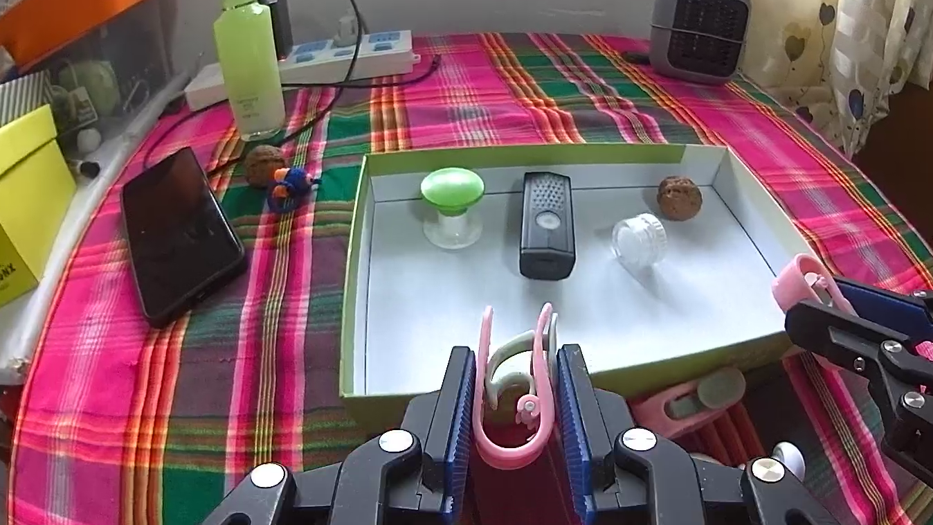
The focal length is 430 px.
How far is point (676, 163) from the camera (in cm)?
27.1
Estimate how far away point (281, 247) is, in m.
0.222
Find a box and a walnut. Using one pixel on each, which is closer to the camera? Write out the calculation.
Box: at (650, 330), depth ≈ 20.1 cm
Walnut: at (677, 196), depth ≈ 24.6 cm
Compare the depths: 20.1 < 24.6
Answer: box
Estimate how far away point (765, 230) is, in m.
0.238
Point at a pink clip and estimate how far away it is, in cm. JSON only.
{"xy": [504, 458], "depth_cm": 9.8}
